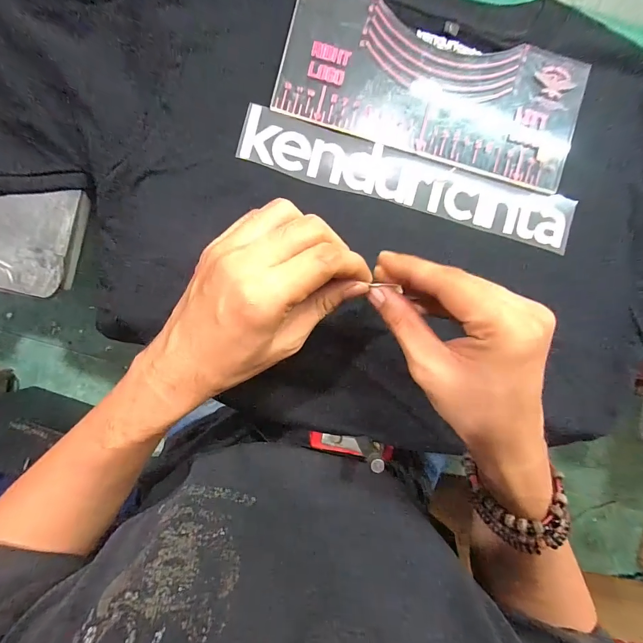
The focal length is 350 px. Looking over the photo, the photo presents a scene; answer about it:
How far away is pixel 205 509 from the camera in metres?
0.233

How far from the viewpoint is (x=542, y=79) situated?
0.998ft

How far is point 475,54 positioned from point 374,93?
0.318 feet

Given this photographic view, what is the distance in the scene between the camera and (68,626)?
0.541 ft

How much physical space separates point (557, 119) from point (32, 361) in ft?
4.817

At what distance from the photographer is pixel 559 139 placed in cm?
30.6

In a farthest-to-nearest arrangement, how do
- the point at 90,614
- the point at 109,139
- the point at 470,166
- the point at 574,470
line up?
the point at 574,470 > the point at 470,166 > the point at 109,139 > the point at 90,614

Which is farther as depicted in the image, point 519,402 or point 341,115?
point 341,115

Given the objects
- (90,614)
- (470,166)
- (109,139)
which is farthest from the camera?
(470,166)

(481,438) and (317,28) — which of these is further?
(317,28)

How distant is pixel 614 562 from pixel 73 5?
1894 millimetres

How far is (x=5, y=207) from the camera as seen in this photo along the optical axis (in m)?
0.283

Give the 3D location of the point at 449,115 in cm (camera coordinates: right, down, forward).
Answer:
(11.0, -17.7, 30.0)

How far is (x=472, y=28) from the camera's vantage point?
301mm

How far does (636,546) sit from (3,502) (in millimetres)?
1889

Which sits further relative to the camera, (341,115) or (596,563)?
(596,563)

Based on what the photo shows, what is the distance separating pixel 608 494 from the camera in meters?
1.204

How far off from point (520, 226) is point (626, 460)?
1544 mm

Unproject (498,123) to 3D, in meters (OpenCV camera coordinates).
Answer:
(0.154, -0.172, 0.302)

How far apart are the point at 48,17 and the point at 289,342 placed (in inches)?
11.81

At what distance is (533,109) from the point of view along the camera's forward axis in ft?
0.998

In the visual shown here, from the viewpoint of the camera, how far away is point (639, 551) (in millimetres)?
1306

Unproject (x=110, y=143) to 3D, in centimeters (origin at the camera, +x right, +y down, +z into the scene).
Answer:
(-16.6, -14.0, 27.4)
